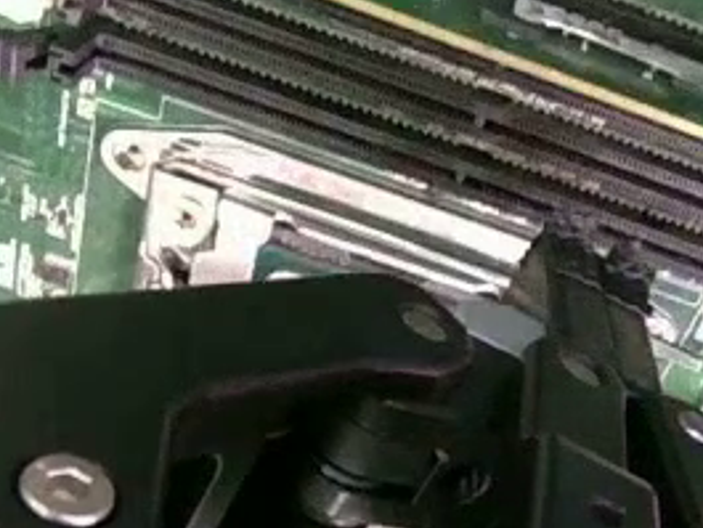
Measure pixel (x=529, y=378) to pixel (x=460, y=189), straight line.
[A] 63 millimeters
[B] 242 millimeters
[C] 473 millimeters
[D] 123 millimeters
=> A
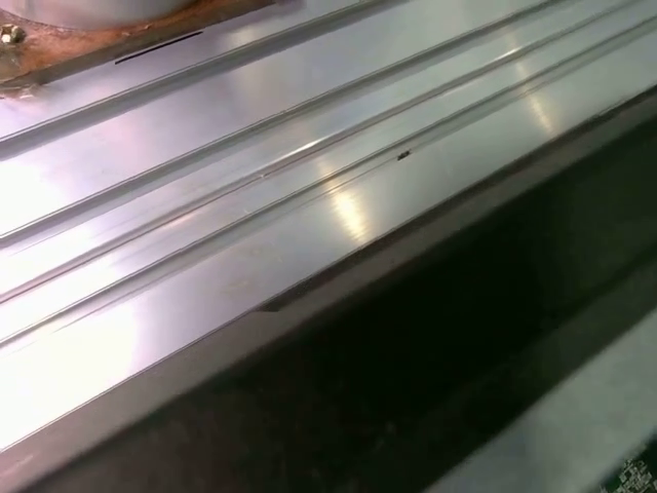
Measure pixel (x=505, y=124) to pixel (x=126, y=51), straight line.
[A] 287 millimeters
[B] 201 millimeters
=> B
